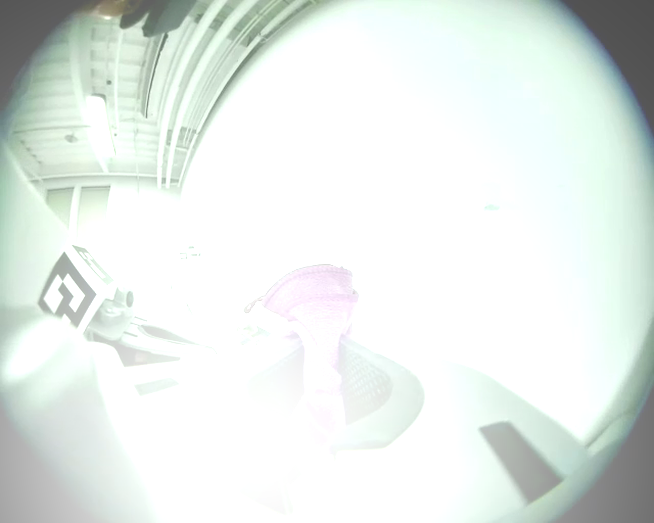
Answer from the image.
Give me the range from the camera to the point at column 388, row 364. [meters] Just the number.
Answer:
0.061
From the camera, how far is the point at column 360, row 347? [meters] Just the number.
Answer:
0.082
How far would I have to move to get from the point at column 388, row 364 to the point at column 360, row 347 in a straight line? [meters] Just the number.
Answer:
0.023
